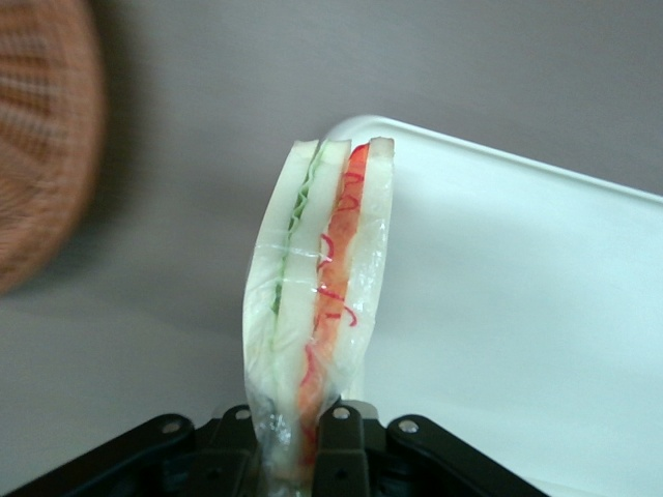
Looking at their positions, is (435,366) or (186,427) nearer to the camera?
(186,427)

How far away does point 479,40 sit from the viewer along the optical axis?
0.792 ft

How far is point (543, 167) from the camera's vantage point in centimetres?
26.1

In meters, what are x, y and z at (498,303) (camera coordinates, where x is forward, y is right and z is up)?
(0.289, 0.119, -0.036)

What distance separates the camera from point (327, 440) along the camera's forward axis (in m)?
0.103

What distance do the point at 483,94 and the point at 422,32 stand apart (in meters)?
0.053

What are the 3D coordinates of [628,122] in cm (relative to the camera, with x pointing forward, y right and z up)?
(25.2, 18.5, 8.3)

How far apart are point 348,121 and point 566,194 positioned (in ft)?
0.498

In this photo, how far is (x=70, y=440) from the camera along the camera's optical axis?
1.142ft

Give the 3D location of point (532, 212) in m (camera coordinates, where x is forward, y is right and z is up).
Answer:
(0.270, 0.134, 0.028)

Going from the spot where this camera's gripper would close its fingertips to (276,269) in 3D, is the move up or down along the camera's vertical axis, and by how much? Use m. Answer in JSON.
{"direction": "up", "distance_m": 0.047}

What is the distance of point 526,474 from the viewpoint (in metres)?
0.337

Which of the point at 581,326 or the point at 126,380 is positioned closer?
the point at 581,326

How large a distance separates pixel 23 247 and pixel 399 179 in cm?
23.1

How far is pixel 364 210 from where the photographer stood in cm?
15.3

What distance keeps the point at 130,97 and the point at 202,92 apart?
0.048 m

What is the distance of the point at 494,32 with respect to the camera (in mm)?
240

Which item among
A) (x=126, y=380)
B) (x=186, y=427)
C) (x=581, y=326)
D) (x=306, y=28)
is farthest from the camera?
(x=126, y=380)

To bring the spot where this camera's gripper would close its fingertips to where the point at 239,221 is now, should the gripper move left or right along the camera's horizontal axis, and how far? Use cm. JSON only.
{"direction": "left", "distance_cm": 5.4}

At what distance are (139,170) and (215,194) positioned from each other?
5.4 cm

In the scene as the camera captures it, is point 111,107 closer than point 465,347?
Yes

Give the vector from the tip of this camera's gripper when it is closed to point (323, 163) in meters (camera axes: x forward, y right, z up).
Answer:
(0.008, 0.008, 0.091)

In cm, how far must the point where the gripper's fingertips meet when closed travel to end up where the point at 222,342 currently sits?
16.7

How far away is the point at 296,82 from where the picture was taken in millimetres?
252

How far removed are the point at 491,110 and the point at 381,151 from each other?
12.0 centimetres

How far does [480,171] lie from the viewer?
26.3cm

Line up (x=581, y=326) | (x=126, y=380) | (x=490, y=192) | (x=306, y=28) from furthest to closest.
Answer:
(x=126, y=380)
(x=581, y=326)
(x=490, y=192)
(x=306, y=28)
